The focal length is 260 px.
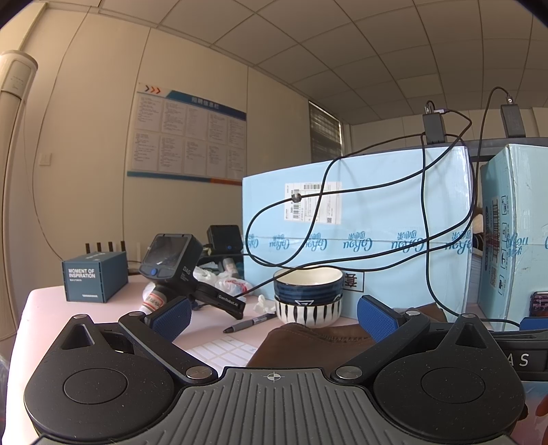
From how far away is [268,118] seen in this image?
8.421ft

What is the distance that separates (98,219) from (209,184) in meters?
0.96

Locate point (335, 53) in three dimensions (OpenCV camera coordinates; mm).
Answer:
(612, -1831, 2050)

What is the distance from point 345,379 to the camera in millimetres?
60

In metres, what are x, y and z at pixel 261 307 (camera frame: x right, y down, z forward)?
(-0.024, 0.125, 0.431)

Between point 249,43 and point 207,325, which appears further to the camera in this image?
point 249,43

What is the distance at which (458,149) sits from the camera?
0.27 metres

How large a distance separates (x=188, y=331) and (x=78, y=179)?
4.993ft

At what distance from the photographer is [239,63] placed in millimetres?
2225

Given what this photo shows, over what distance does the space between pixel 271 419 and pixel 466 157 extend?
0.38 m

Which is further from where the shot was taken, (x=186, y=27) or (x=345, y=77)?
(x=345, y=77)

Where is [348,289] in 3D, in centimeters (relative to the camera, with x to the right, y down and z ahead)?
(12.3, 9.0, 41.2)

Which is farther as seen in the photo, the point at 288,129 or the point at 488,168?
the point at 288,129

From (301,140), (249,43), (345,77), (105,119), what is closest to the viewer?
(105,119)

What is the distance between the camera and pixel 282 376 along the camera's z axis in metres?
0.06

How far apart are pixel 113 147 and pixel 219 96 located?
3.636ft

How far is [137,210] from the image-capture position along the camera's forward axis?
159.3cm

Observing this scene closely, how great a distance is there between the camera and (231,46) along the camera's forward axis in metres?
1.95

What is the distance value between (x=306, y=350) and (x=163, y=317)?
0.571 feet

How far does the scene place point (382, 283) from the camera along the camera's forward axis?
0.37m

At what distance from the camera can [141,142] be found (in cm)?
158.2

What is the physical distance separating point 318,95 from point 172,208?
8.102ft

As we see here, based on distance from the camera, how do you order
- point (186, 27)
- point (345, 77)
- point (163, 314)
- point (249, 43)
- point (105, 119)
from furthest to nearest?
point (345, 77) > point (249, 43) > point (186, 27) > point (105, 119) > point (163, 314)
